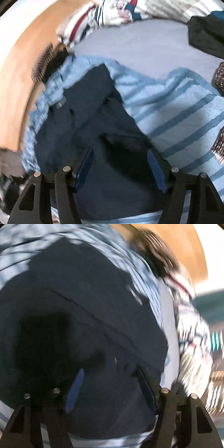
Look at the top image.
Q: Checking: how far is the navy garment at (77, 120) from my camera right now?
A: 11.3 in
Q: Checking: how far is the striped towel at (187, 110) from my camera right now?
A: 5.8 in
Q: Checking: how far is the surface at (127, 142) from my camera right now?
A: 7.3 in
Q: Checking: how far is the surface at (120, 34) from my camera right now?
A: 14.1 in
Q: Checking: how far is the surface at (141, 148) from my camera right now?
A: 6.7 in
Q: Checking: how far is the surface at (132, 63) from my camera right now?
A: 10.2 in
